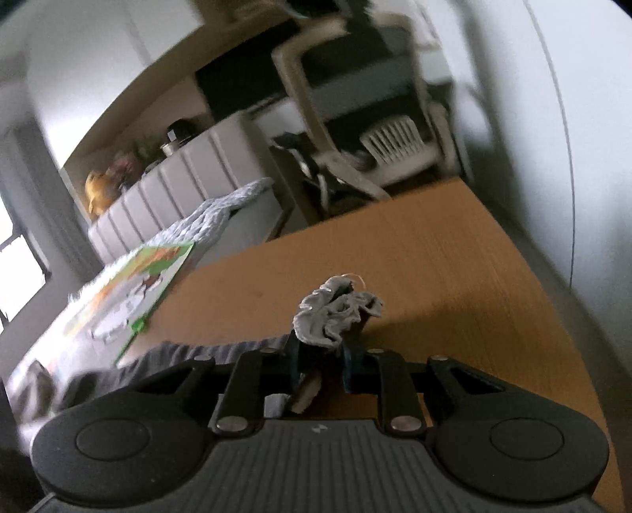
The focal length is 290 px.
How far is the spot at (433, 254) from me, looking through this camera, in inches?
The spot at (433, 254) sits about 10.2 inches away.
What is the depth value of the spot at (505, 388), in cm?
6.5 centimeters from the camera.
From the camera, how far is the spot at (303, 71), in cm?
About 65.1 centimeters from the camera.
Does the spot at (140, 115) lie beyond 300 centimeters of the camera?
no
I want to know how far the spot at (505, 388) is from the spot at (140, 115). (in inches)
Just about 93.7 inches.
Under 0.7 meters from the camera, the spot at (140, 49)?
no
